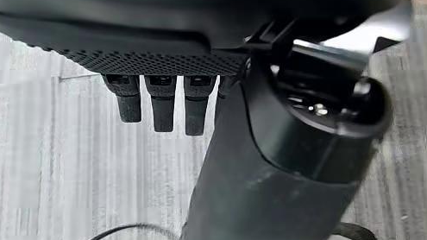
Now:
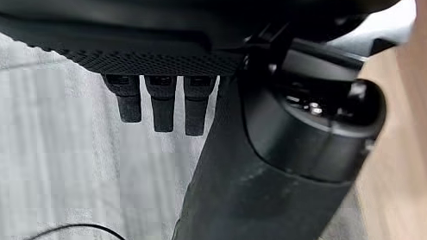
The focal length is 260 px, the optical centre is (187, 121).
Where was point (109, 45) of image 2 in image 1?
on the gripper
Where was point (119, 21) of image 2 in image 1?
on the gripper
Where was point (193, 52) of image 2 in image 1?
on the gripper
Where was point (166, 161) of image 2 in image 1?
hidden
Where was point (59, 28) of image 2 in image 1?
on the gripper
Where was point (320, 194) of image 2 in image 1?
on the gripper
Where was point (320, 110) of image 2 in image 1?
on the gripper
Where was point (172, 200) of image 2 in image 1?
hidden
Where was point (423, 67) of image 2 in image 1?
out of view
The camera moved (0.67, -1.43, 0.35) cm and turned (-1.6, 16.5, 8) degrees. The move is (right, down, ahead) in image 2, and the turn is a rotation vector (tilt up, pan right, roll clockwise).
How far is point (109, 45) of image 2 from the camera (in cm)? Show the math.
In image 1: it moves with the camera, so can't triangulate
Depth by eye ≈ 6.5 cm
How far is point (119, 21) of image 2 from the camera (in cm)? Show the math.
In image 1: it moves with the camera, so can't triangulate
Depth by eye ≈ 5.5 cm
